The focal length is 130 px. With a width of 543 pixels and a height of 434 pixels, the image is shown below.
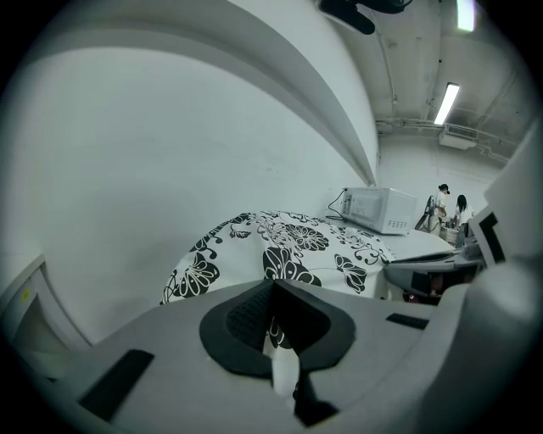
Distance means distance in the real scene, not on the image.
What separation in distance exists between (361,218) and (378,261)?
29.15 inches

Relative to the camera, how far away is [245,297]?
7.2cm

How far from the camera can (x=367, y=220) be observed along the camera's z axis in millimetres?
687

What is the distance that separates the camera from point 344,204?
936mm

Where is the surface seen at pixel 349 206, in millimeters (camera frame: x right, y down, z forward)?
(577, -75, 872)

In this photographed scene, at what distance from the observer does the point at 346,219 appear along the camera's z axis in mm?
927

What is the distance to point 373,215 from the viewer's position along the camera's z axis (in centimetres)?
63.9

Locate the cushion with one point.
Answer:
(288, 247)

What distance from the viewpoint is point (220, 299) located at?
0.07m

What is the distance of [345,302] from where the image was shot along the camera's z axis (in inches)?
2.50

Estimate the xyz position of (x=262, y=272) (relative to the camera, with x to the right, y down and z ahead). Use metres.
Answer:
(-0.010, 0.054, 0.118)

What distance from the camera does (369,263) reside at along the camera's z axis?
0.467ft

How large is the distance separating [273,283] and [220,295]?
0.04 meters
